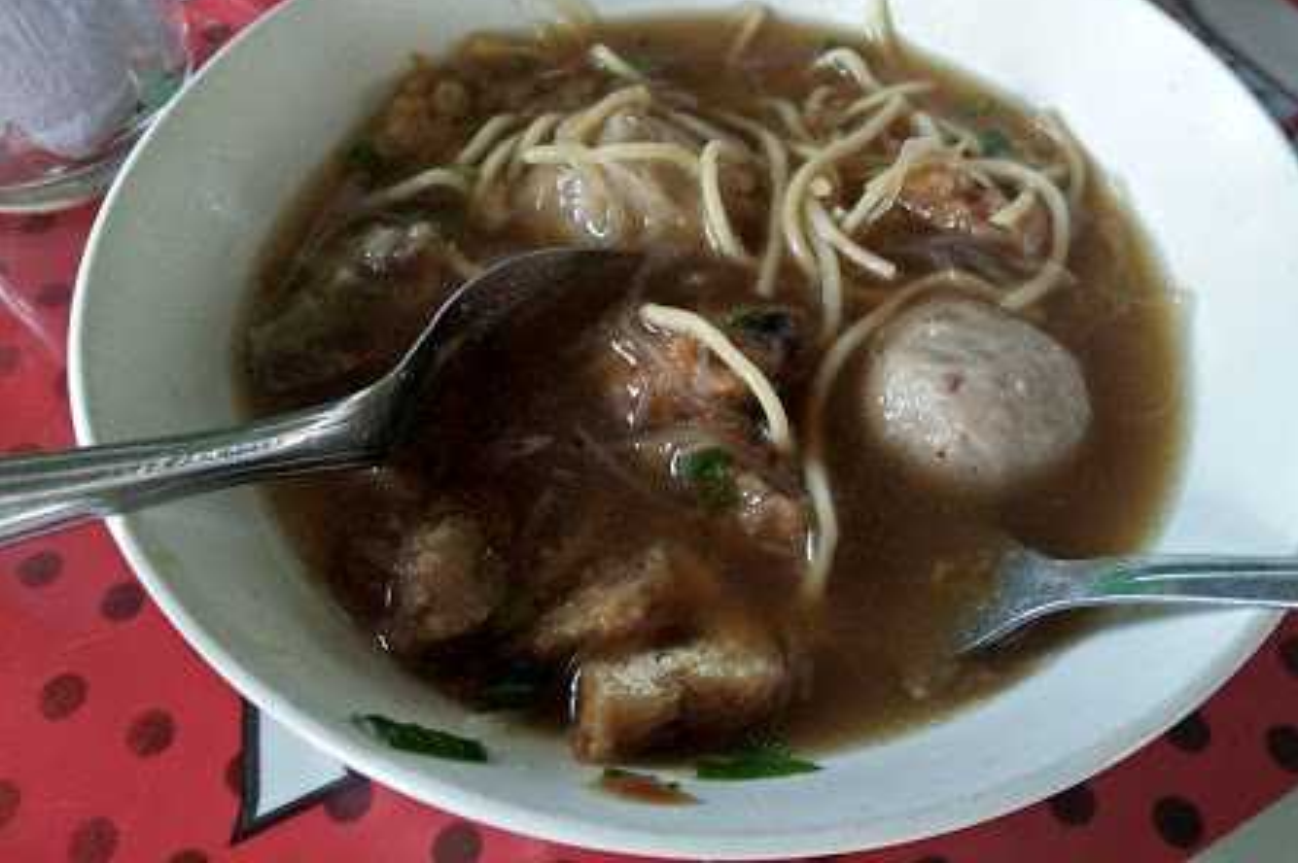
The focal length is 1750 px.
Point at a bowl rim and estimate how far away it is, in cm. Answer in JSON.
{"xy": [681, 841], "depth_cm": 23.1}
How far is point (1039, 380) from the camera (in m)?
0.318
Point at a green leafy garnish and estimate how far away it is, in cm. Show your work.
Position in the image: (424, 739)
Opposite edges: (357, 721), (488, 756)
Size in pixels = √((488 − 357)² + (756 − 721)²) = 136 px
True size ≈ 1.9 cm
Distance from the camera = focal length × true size ÷ size in pixels = 1750 × 1.9 ÷ 136 = 24.4 cm
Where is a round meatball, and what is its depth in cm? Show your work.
Position in the image: (975, 397)
Opposite edges: (870, 360), (1083, 438)
Size in pixels = √((1083 − 870)² + (438 − 360)²) = 227 px
True size ≈ 4.1 cm
Distance from the camera = focal length × true size ÷ size in pixels = 1750 × 4.1 ÷ 227 = 31.6 cm
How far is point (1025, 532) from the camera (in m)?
0.308
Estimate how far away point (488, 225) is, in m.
0.357
